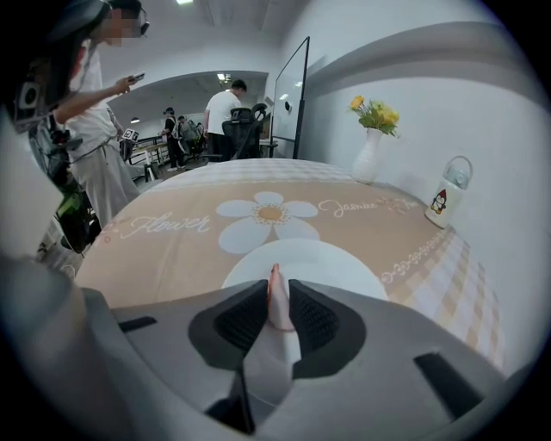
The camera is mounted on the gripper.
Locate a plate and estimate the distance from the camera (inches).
column 331, row 259, 5.4 in
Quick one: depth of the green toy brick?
Not in view
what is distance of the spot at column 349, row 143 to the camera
Approx. 31.2 in
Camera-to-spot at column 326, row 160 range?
Approx. 43.5 in
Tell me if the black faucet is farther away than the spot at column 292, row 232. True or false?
No black faucet in this image
